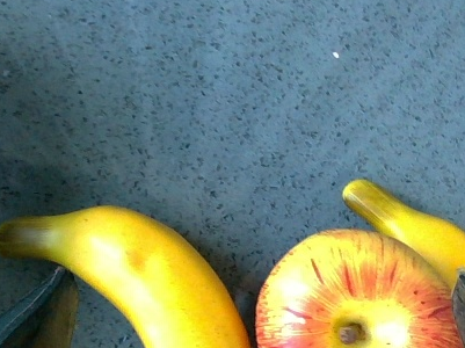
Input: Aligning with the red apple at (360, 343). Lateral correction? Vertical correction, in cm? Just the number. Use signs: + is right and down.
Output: (+3.9, +5.4)
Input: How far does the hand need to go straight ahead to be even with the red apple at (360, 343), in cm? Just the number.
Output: 3.1
